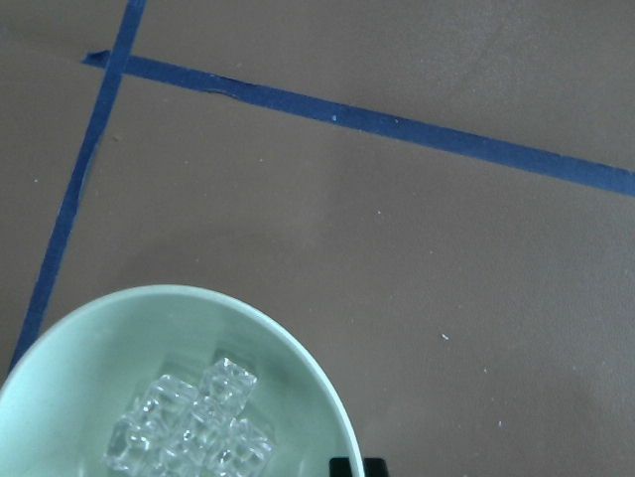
Between the spot at pixel 532,357 and the spot at pixel 180,23, the more distant from the lens is the spot at pixel 180,23.
Looking through the camera, the spot at pixel 582,101 is about 19.6 cm away.
Checking the spot at pixel 551,452 against the spot at pixel 193,112, the farther from the camera turns out to be the spot at pixel 193,112.
The spot at pixel 478,130 appears at a camera distance of 20.1 cm.
From where the picture was taken, the spot at pixel 338,316 is about 20.2 cm away.
The segment joining the spot at pixel 532,357 and the spot at pixel 180,23 has a length of 22.3 cm.
